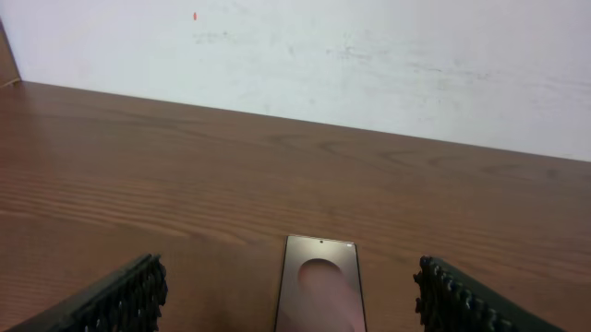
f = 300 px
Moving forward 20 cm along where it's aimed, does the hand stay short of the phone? nope
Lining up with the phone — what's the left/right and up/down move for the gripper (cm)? right by 2.2 cm, down by 15.6 cm
